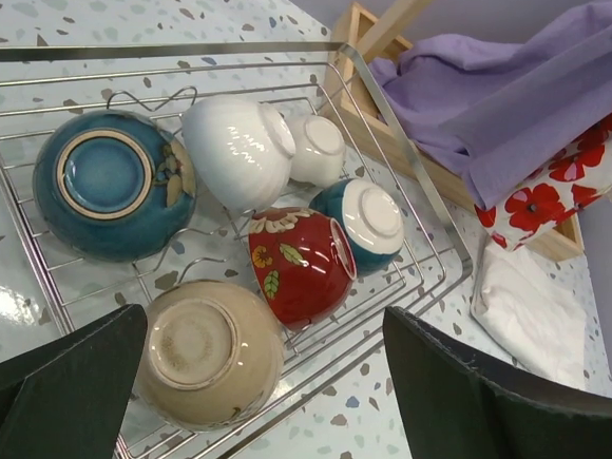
[INFO] 3D distance between the beige bowl seen at x=210, y=367 and the white bowl seen at x=238, y=141: 7.1 in
[INFO] true width of the dark blue patterned bowl seen at x=114, y=177: 4.2 in
[INFO] far object the beige bowl seen at x=210, y=367 vs the red bowl seen at x=302, y=254: The red bowl
